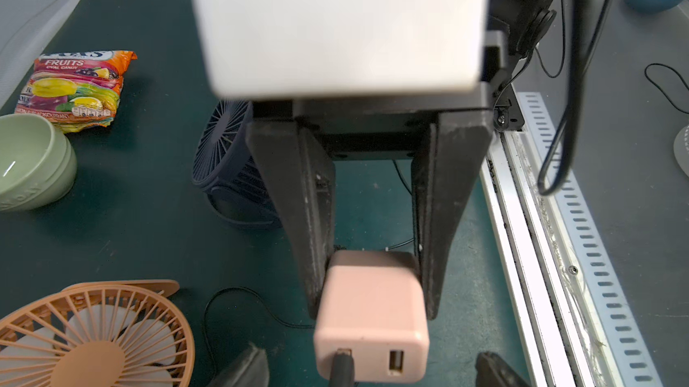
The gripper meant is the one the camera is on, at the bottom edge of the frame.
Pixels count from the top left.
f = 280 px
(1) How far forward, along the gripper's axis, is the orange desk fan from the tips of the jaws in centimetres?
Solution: The along-axis distance from the fingertips to the orange desk fan works out to 6.9 cm.
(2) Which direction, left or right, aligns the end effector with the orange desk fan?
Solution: To center on the orange desk fan, the arm must translate left.
